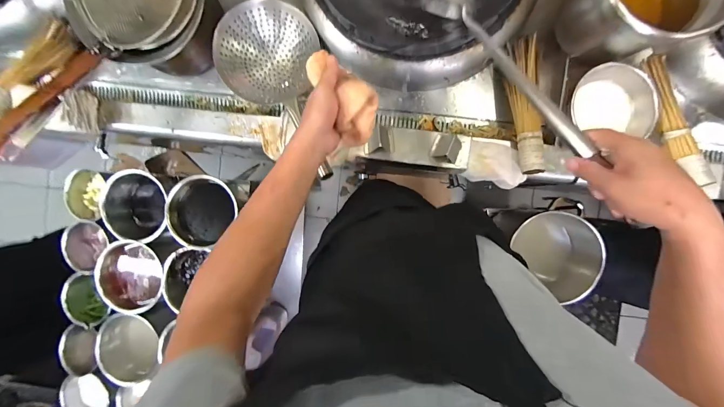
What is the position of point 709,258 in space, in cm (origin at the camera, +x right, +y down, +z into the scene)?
(32.6, 5.2, 29.7)

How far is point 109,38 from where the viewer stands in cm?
60.9

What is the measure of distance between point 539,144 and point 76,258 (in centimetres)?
106.9

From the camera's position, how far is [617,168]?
353 mm

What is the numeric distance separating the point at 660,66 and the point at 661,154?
1.697 ft

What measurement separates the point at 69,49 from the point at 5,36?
0.541 ft

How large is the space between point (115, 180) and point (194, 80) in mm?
301

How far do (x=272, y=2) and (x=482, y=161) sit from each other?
58.4 centimetres

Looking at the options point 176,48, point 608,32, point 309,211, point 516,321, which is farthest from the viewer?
point 309,211

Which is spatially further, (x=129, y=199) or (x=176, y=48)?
(x=129, y=199)

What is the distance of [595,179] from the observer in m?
0.369

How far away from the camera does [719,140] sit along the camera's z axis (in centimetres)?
73.4

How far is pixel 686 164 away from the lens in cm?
63.8

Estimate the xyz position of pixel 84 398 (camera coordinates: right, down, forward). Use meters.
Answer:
(-0.669, 0.470, 0.764)

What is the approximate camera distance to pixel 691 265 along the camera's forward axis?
1.002 ft

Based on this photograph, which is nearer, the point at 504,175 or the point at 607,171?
the point at 607,171

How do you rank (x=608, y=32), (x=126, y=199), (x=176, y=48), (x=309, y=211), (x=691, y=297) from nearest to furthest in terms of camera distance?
1. (x=691, y=297)
2. (x=608, y=32)
3. (x=176, y=48)
4. (x=126, y=199)
5. (x=309, y=211)

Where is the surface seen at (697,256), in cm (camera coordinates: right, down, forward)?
(31.7, 5.0, 29.9)

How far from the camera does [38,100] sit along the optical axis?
570 millimetres

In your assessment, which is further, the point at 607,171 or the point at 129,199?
the point at 129,199

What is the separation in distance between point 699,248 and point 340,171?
4.182 ft

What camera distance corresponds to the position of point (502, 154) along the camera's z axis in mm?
693

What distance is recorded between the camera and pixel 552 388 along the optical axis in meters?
0.181
